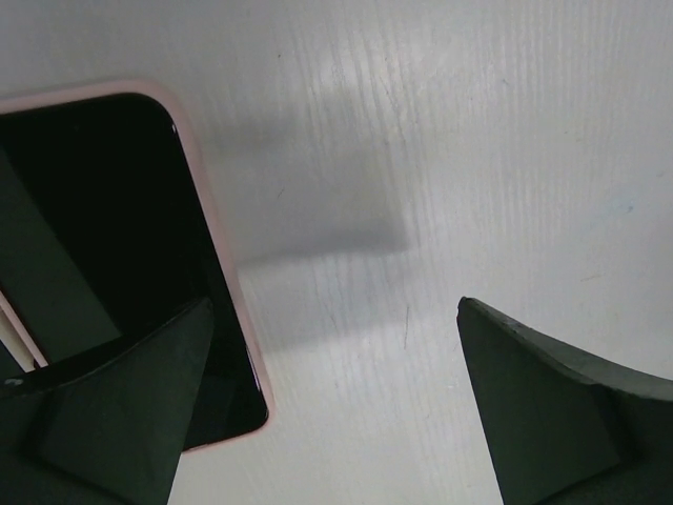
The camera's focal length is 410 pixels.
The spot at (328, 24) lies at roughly 13.0 cm from the camera.
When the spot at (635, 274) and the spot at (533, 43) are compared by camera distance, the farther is the spot at (635, 274).
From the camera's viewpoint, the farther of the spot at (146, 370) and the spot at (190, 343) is the spot at (190, 343).
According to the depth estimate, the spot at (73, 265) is 14.1 cm from the camera.
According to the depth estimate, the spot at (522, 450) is 9.7 cm from the camera.
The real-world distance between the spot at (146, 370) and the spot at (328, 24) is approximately 11.4 cm.
